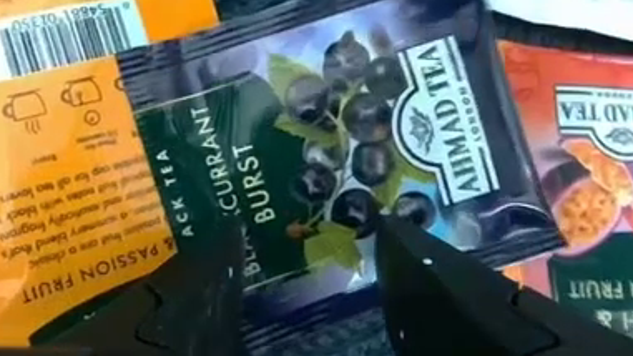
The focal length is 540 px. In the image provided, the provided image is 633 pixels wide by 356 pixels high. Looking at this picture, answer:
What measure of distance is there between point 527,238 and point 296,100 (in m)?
0.061

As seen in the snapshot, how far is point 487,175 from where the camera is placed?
0.127 meters

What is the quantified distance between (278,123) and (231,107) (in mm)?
11

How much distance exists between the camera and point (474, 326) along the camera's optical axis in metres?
0.068

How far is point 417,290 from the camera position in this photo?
83 mm

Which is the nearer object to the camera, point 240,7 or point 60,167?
point 60,167

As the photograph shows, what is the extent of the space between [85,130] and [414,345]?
2.97 inches

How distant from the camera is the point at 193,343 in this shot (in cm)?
6.9

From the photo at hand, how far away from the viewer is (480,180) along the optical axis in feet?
0.415

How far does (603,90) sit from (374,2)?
0.068 meters

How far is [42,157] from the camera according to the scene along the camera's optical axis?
10.4 cm

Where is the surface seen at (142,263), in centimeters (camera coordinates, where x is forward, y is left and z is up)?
(10.9, 3.6, -1.8)

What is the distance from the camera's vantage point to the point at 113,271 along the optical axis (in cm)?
10.7

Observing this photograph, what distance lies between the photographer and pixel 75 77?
108 millimetres

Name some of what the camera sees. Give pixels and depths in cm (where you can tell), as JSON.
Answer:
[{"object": "orange passion fruit sachet", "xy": [49, 123], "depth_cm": 10.5}, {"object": "red peach sachet", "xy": [613, 197]}, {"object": "dark blackcurrant sachet", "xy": [331, 157], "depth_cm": 12.1}]

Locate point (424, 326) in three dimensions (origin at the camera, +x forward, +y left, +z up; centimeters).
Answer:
(8.1, -1.5, -2.1)
